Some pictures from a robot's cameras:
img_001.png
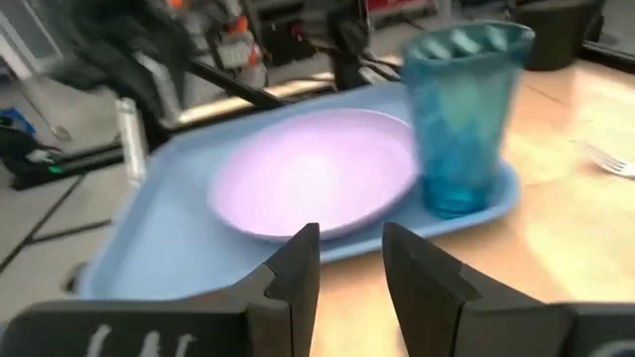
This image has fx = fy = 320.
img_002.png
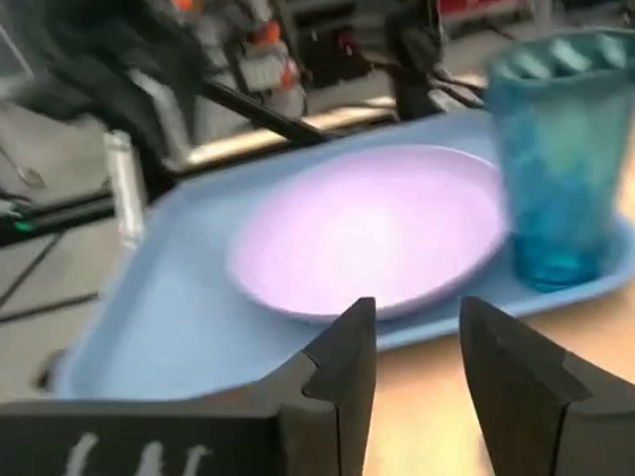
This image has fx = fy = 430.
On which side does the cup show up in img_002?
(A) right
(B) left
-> (A) right
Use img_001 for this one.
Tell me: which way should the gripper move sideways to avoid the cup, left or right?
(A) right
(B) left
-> (B) left
